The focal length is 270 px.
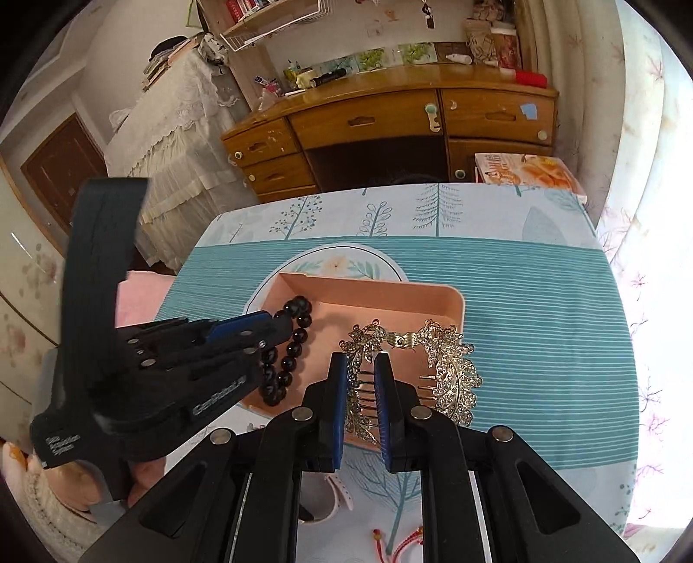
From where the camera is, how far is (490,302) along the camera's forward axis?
0.228 meters

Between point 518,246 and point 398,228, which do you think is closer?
point 518,246

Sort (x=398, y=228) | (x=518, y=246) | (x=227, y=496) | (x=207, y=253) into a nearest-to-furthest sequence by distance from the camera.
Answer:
(x=227, y=496) → (x=518, y=246) → (x=398, y=228) → (x=207, y=253)

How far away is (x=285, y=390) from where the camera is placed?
0.229 metres

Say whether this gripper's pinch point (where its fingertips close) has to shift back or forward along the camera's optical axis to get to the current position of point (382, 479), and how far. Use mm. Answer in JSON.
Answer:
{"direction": "forward", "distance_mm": 42}

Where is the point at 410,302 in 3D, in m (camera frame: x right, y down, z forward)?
(0.047, 0.005, 0.233)

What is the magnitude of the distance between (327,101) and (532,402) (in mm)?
874

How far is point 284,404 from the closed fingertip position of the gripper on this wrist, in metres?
0.130

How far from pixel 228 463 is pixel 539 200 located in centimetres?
39.6

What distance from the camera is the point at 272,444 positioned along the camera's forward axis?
62 millimetres

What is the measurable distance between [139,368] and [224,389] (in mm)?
39

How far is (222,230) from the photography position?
455 millimetres

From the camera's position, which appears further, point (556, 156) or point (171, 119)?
point (171, 119)

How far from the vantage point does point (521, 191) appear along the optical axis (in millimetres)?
295

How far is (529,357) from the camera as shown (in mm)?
188

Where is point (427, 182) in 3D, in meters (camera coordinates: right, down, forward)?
(0.236, -0.390, 0.820)

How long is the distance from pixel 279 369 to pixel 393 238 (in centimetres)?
19.3

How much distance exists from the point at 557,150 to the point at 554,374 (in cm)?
75.0

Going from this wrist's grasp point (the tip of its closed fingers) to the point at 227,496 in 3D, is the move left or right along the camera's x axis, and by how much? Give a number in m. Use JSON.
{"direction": "left", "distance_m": 0.034}

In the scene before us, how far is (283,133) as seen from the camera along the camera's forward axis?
78.7cm

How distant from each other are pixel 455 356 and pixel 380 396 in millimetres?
59

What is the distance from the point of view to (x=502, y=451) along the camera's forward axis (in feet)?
0.189

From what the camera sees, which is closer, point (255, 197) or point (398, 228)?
point (398, 228)

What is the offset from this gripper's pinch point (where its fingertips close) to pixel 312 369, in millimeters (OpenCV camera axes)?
(-42, 30, 111)

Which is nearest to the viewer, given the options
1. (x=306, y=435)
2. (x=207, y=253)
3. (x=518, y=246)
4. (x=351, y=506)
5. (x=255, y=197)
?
(x=306, y=435)

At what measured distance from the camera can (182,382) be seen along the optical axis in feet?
0.269

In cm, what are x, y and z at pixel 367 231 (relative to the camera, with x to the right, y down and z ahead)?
(1.2, -8.4, 32.9)
